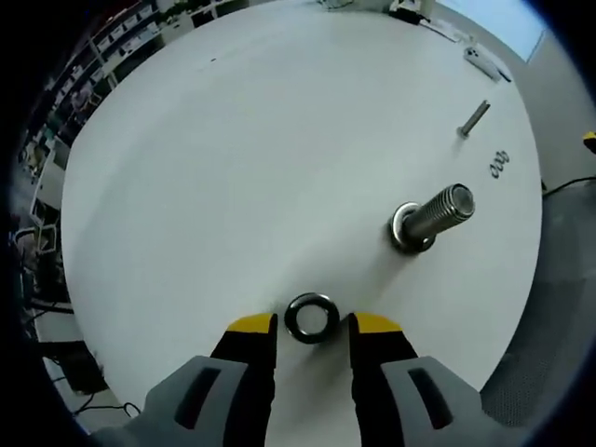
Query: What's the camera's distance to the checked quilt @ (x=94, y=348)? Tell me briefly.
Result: I can't find the checked quilt in this picture.
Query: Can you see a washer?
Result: yes
